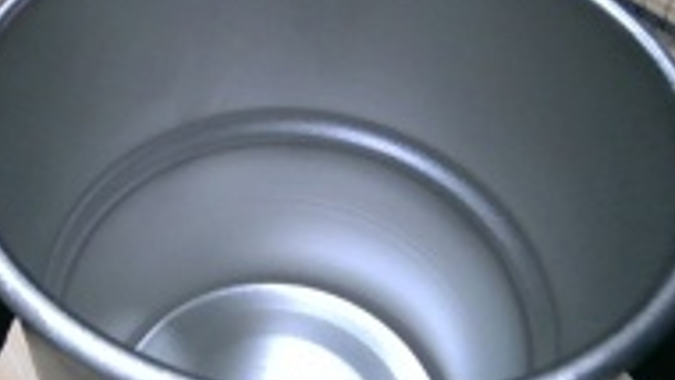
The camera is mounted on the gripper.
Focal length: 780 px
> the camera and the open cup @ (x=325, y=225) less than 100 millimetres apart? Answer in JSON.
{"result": false}
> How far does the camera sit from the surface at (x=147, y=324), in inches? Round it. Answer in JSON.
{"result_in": 5}
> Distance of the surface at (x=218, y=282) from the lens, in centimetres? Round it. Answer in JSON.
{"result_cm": 14}
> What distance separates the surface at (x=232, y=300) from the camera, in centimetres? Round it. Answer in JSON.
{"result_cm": 14}
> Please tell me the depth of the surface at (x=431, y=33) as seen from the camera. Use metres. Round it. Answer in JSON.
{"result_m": 0.12}
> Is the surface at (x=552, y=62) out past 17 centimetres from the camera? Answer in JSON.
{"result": false}
